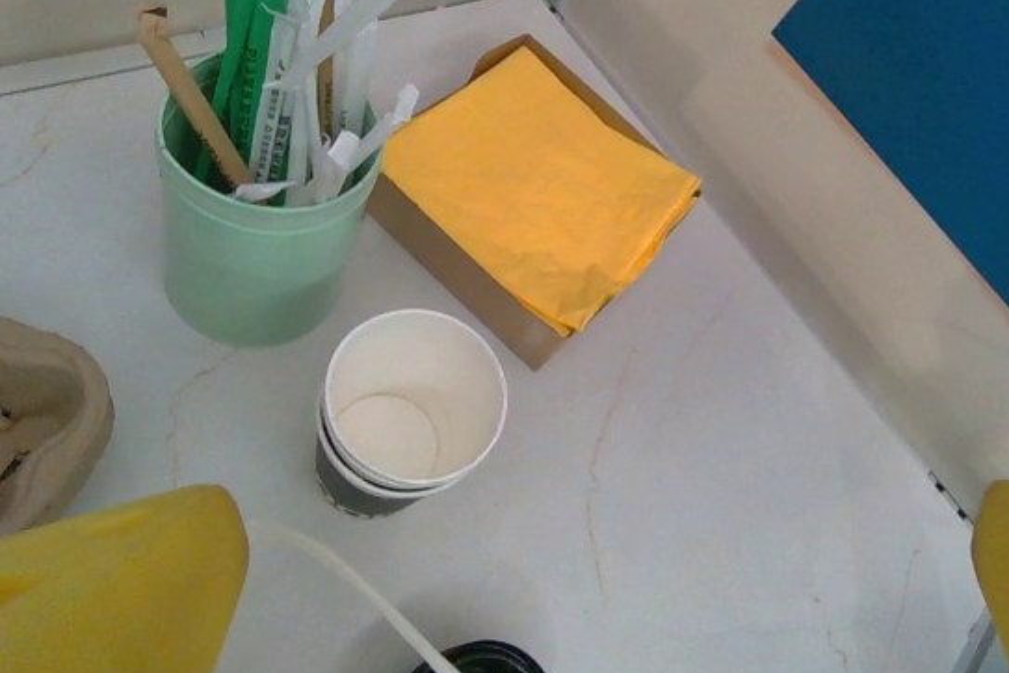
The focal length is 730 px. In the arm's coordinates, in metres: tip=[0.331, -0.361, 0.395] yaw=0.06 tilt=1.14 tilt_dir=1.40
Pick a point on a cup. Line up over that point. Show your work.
Cup: at (413, 411)
Going straight down, the gripper lands: below the picture
Error right in the picture ~ 0.030 m
Error up in the picture ~ 0.153 m
Picture right, in the arm's axes = (cos(yaw), sin(yaw)) = (cos(0.06), sin(0.06)) = (0.998, 0.060)
Picture up, in the arm's axes = (-sin(yaw), cos(yaw)) = (-0.060, 0.998)
Move = error right * picture right + error up * picture up = 0.030 * (0.998, 0.060) + 0.153 * (-0.060, 0.998) = (0.021, 0.154) m
Goal = tip + move = (0.331, -0.361) + (0.021, 0.154) = (0.352, -0.207) m
Distance to move = sqrt(0.021**2 + 0.154**2) = 0.155 m
Lined up before the move (within 0.02 m)? 0.155 >= 0.02, so no
